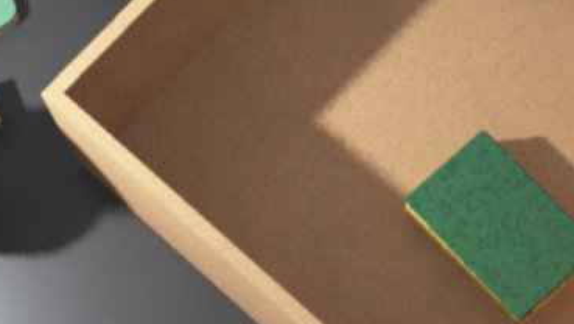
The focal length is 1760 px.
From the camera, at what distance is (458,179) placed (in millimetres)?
1001

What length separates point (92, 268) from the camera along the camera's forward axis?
1.025 m

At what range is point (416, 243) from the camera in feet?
3.335

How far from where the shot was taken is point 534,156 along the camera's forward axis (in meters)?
1.028

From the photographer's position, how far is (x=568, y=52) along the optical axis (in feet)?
3.433

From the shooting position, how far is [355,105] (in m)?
1.043
